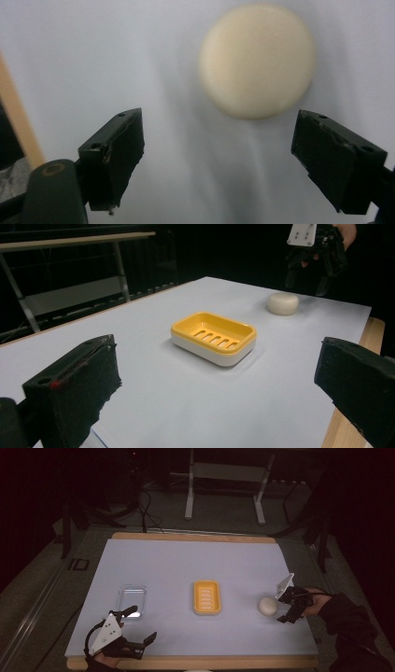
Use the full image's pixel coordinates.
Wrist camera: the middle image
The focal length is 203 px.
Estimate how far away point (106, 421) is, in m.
0.233
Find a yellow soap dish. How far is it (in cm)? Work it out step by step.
Pixel: (213, 337)
Edge pixels: (171, 325), (249, 350)
Apparent size = √((249 - 171)² + (350 - 325)²) = 82 px
Actual size ≈ 13.7 cm
Depth = focal length · actual size / apparent size = 203 · 13.7 / 82 = 33.9 cm
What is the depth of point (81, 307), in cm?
217.1
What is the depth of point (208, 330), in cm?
39.0
